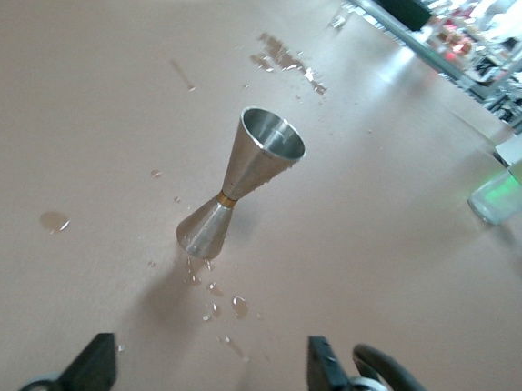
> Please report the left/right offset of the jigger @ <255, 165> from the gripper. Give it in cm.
right 2.4 cm
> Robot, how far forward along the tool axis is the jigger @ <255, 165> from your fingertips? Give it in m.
0.063 m
